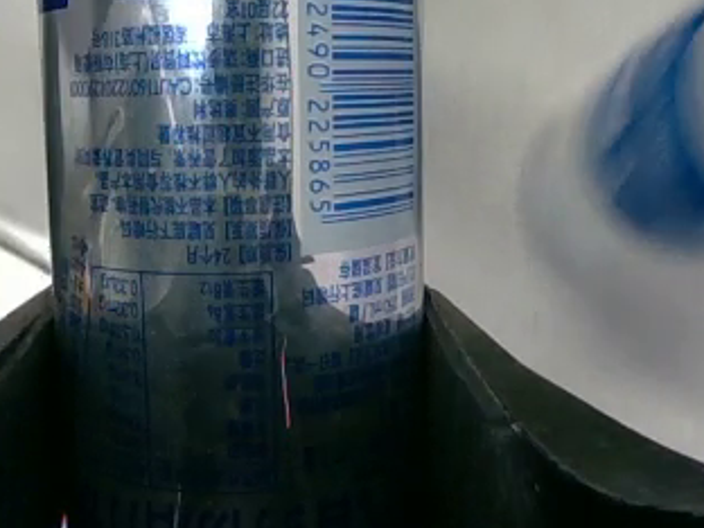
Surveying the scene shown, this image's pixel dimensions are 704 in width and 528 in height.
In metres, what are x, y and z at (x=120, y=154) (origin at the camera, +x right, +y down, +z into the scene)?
(-0.027, -0.013, 0.102)

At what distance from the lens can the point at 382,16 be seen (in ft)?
0.354

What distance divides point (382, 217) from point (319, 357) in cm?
1.9

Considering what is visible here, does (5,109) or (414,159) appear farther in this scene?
(5,109)

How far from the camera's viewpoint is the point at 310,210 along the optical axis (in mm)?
104

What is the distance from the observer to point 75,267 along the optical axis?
10.9 centimetres

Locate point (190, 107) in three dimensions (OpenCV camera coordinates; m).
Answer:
(-0.018, -0.018, 0.099)

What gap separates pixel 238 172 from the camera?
10.0cm

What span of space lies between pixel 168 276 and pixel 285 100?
0.024m

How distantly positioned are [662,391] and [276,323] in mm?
282

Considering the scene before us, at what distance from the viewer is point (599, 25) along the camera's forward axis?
356mm

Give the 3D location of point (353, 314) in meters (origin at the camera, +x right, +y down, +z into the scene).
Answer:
(0.000, 0.006, 0.110)

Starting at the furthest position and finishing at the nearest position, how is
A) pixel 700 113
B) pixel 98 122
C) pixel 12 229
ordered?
1. pixel 12 229
2. pixel 700 113
3. pixel 98 122

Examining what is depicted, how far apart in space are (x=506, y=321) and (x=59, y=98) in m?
0.265

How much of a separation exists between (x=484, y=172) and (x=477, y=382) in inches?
10.12

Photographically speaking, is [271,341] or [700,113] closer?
[271,341]

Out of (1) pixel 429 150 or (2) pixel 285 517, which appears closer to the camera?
(2) pixel 285 517

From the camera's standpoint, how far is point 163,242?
0.102m

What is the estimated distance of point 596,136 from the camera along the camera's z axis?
0.255 m

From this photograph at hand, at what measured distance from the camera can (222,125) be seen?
9.9 cm

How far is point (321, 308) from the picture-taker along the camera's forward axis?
0.107m

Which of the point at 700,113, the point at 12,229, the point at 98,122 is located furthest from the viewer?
the point at 12,229

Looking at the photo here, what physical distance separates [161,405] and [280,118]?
3.7 cm
